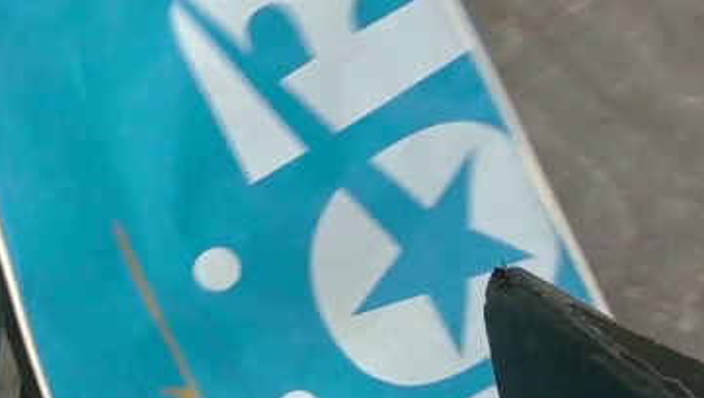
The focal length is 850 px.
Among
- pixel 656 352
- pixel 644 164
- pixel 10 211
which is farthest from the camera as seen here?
pixel 644 164

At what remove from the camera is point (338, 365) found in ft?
1.022

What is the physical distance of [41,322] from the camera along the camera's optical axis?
275 mm

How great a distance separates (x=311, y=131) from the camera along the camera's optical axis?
299 mm

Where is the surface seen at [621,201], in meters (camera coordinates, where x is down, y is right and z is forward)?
(0.001, 0.114, 0.379)

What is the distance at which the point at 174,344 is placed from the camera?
0.292 metres

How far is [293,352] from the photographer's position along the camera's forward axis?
0.306m

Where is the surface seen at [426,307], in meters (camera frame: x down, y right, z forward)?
(0.040, 0.026, 0.321)

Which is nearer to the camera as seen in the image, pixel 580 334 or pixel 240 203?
pixel 580 334

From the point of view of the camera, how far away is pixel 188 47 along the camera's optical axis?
0.910 feet

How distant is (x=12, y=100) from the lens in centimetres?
26.1

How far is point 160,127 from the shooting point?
0.279m

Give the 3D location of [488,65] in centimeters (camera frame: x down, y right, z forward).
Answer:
(-5.1, 5.1, 32.9)

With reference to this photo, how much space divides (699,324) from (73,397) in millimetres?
278

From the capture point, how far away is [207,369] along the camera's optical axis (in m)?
0.297

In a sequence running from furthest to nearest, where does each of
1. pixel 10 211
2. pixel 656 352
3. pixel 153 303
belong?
pixel 153 303
pixel 10 211
pixel 656 352

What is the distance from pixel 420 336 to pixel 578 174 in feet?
0.347

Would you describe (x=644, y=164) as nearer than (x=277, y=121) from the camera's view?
No

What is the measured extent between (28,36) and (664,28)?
0.858 feet

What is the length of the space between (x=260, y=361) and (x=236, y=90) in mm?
97

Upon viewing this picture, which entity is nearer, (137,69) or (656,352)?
(656,352)

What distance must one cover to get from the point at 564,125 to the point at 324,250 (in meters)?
0.125
